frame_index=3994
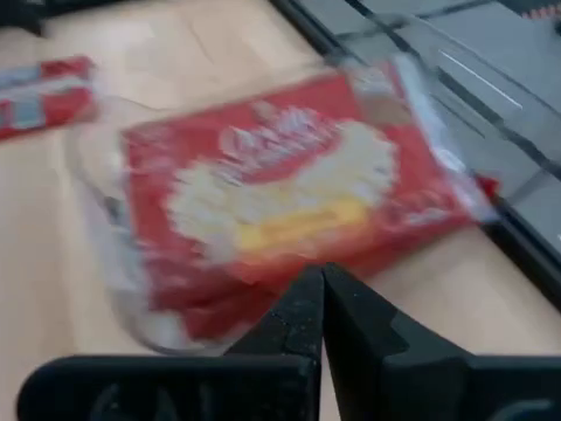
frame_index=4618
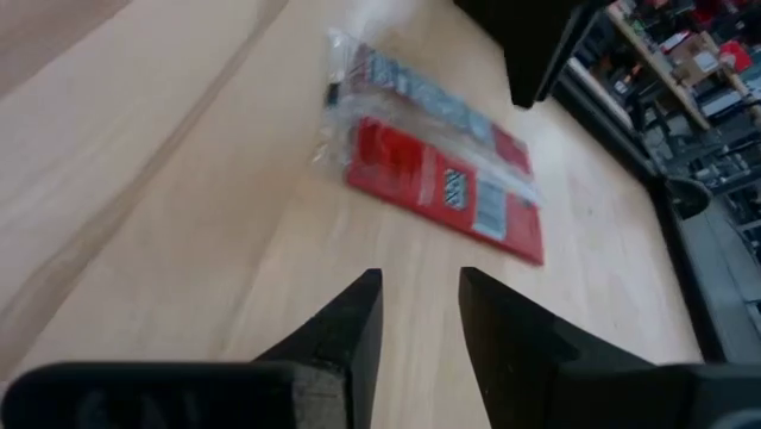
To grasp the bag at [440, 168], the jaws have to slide right.
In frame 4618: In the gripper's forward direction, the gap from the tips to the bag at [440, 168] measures 14 cm.
